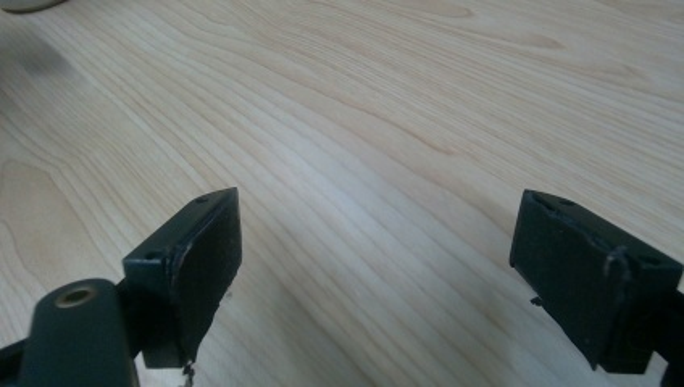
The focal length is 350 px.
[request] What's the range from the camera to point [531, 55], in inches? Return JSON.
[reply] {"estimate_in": 6.8}
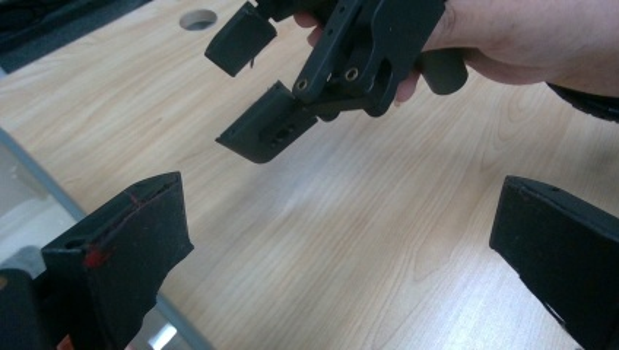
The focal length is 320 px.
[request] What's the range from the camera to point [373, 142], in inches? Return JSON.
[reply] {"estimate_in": 12.1}
